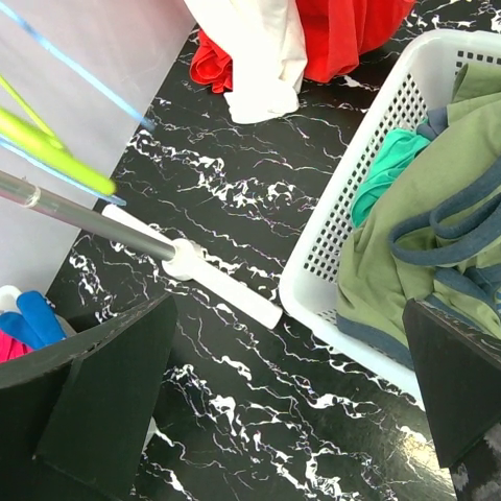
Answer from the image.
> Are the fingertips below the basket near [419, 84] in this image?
Yes
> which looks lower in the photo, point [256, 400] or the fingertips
Point [256, 400]
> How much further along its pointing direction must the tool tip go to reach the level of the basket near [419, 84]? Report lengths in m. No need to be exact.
About 0.37 metres
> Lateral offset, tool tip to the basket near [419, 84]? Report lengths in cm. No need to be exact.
14 centimetres to the right
